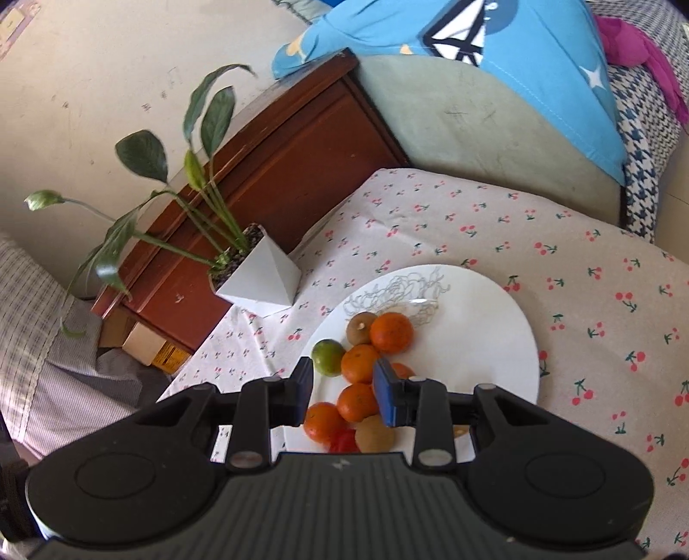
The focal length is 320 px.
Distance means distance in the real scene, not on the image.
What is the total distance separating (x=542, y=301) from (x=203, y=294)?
404 mm

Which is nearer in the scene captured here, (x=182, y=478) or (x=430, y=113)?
(x=182, y=478)

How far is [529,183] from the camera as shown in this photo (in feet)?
0.93

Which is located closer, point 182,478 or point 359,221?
point 182,478

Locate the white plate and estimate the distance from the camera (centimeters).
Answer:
(495,328), 19.5 centimeters

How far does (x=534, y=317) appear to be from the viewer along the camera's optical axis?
7.44 inches

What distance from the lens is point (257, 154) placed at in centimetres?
36.7

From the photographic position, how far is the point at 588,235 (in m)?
0.18

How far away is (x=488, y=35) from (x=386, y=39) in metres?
0.13

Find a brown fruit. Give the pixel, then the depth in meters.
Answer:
(361,328), 0.252 meters

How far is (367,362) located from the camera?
0.23 meters

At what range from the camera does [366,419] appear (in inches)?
7.90

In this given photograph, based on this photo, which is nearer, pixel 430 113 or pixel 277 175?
pixel 430 113

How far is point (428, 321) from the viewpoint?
24.1 cm

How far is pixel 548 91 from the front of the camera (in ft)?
0.56

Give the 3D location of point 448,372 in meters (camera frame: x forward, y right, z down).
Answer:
(0.206, 0.074, 0.057)

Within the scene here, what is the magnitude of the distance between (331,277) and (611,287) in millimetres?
280

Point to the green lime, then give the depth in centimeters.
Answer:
(328, 356), 24.7 centimeters

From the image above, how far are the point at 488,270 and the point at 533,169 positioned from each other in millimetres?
131

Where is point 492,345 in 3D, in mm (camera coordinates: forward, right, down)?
(192, 100, 37)
